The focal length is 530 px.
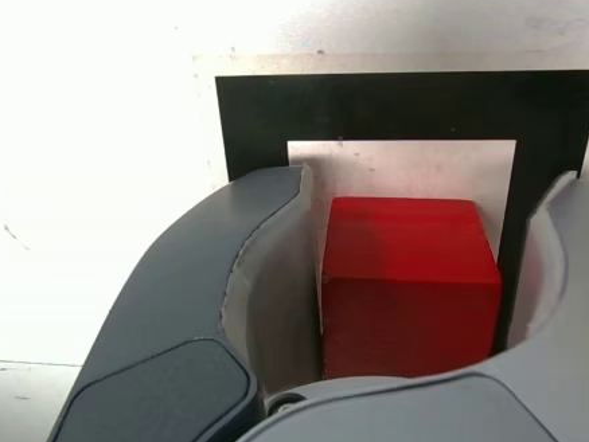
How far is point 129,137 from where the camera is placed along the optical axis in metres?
0.151

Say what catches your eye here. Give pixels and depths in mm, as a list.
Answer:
- red cube (408,286): 117 mm

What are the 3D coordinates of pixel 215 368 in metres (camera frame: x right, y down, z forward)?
(-0.011, 0.020, 0.071)

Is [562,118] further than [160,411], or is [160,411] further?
[562,118]

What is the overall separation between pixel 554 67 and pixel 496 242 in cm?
5.1

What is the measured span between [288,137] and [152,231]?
2.17 inches

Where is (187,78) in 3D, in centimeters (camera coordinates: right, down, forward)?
(-2.8, -3.8, 14.0)

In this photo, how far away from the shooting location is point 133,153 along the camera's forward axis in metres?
0.154

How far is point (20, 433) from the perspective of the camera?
0.757 feet

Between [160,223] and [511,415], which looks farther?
[160,223]

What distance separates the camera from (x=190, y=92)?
0.142m

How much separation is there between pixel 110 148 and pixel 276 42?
59 millimetres

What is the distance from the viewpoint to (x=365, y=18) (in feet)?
0.416

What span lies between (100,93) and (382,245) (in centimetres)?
8.7

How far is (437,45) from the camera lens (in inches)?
5.02

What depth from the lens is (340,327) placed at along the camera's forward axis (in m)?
0.125

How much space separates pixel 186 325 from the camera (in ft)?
0.256

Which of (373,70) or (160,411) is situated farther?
(373,70)
